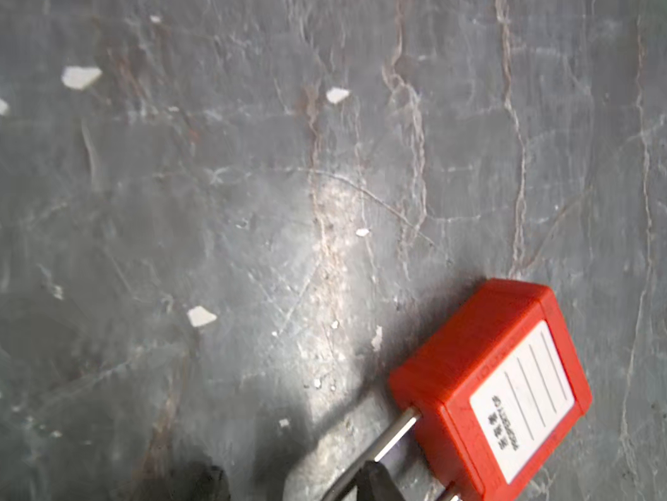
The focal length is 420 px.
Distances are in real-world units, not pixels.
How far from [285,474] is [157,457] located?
0.103 feet

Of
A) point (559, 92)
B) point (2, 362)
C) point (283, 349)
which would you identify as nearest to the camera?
point (2, 362)

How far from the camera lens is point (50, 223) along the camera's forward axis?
0.08 m

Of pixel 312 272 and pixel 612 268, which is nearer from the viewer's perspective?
pixel 312 272

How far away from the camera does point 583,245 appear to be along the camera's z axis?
155 mm

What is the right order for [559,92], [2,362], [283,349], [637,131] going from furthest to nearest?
[637,131] → [559,92] → [283,349] → [2,362]

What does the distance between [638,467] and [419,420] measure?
4.91 inches

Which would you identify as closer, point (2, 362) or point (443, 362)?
point (2, 362)

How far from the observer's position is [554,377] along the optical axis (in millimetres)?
118

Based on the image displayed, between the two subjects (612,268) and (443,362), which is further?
(612,268)

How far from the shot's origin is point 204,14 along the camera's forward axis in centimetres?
8.9

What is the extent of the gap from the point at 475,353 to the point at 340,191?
0.161 ft

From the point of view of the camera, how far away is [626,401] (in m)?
0.17

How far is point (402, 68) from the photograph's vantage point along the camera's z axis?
0.11 metres

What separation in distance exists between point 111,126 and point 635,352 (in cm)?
19.2

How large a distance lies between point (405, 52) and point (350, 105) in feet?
0.07

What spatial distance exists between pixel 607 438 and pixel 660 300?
56 millimetres

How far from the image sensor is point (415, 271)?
0.392 feet

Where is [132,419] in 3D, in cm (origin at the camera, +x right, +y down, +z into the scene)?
(-4.2, 3.3, 8.5)

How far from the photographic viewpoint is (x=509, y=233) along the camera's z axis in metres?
0.14

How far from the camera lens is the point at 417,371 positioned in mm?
110

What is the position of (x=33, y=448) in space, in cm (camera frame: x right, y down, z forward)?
(-5.8, 3.5, 7.6)

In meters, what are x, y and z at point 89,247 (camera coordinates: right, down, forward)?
(-0.048, -0.001, 0.079)
